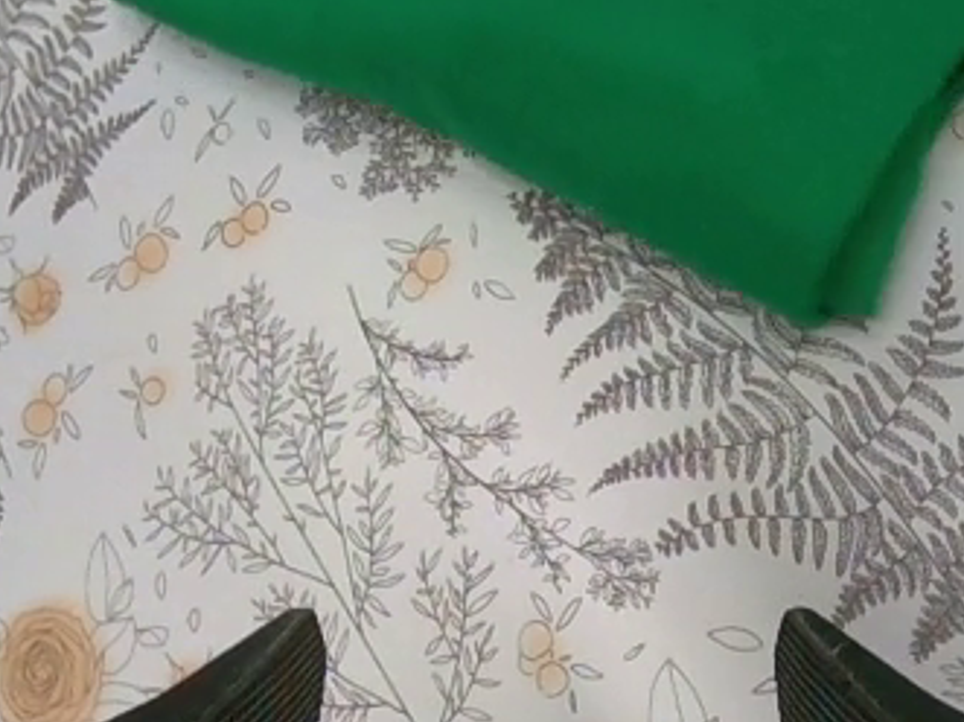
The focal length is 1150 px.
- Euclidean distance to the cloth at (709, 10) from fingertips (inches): 8
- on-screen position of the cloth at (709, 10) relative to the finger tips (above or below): above
